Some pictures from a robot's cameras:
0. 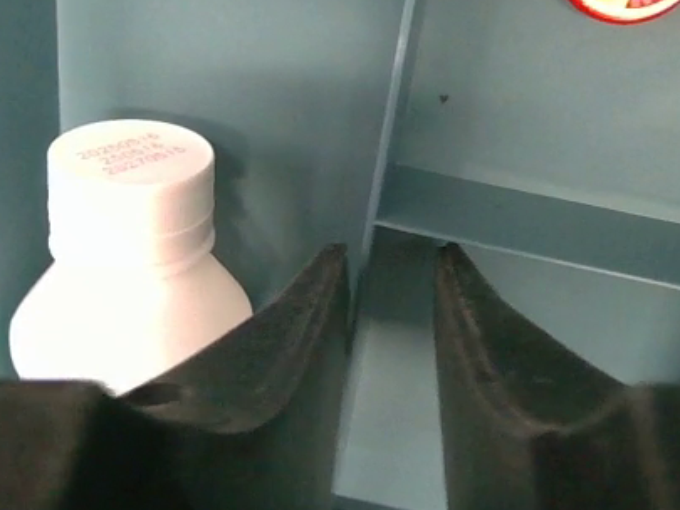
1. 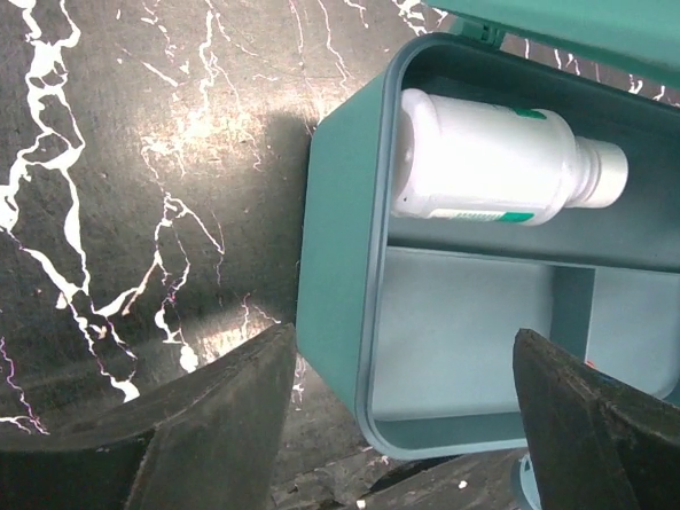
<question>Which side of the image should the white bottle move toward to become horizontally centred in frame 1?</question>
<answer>left</answer>
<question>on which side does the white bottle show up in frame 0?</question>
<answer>left</answer>
